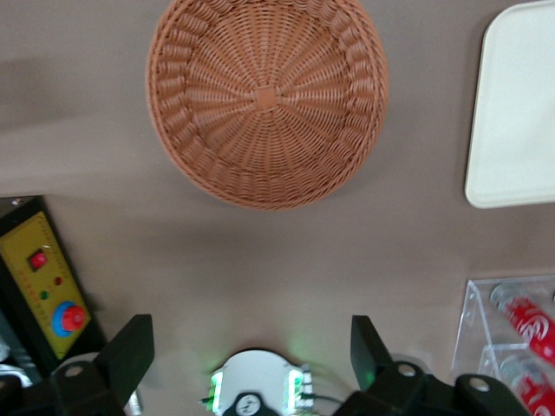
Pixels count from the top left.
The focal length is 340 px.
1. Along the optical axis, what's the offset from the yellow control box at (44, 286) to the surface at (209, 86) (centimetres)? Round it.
-8
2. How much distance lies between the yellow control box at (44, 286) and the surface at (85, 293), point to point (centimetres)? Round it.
11
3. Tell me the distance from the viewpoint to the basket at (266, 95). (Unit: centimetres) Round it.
45
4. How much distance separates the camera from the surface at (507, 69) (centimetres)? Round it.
43
